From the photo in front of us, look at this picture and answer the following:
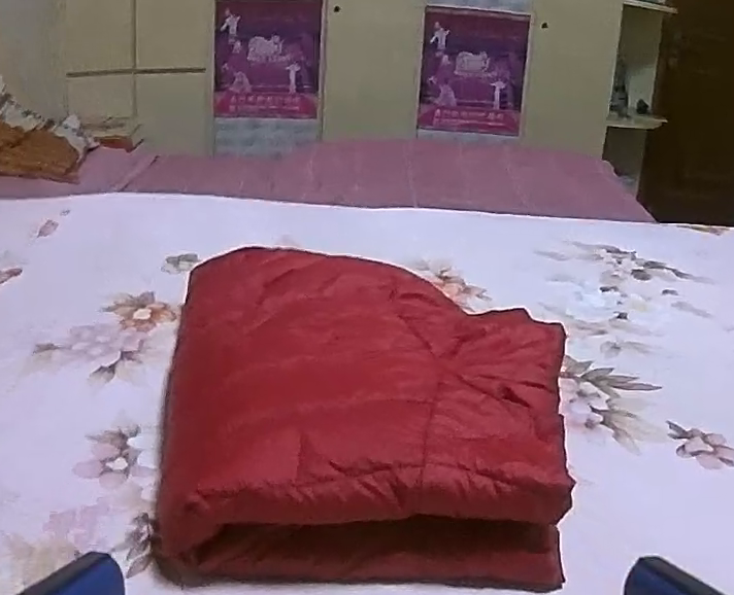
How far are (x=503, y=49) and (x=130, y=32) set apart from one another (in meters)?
1.406

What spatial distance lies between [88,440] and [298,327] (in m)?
0.176

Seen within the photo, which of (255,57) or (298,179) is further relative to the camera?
(255,57)

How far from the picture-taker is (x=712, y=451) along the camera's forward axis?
1.812 ft

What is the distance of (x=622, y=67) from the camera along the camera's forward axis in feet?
11.033

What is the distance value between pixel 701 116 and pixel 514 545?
11.802 ft

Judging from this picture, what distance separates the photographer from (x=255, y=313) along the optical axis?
21.84 inches

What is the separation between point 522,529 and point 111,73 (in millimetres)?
2782

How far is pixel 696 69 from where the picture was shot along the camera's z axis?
339.1 centimetres

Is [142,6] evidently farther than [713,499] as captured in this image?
Yes

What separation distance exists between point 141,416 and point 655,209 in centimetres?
353.9

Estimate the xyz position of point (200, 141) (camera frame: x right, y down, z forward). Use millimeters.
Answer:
(-640, -612, 2935)

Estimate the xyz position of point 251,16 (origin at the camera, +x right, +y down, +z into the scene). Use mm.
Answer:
(-426, -1051, 2748)

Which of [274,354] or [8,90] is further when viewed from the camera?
[8,90]

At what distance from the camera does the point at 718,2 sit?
3.240m

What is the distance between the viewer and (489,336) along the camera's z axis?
0.536 m

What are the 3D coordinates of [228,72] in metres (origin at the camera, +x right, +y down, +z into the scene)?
(-0.518, -0.857, 2.831)

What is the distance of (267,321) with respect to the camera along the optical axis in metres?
0.534

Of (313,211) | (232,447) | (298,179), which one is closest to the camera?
(232,447)

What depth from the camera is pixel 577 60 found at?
2.882m

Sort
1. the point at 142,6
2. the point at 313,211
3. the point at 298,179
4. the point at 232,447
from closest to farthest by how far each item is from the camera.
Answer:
the point at 232,447, the point at 313,211, the point at 298,179, the point at 142,6

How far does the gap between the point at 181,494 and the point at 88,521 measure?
0.335 feet

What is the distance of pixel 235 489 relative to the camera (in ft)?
1.274
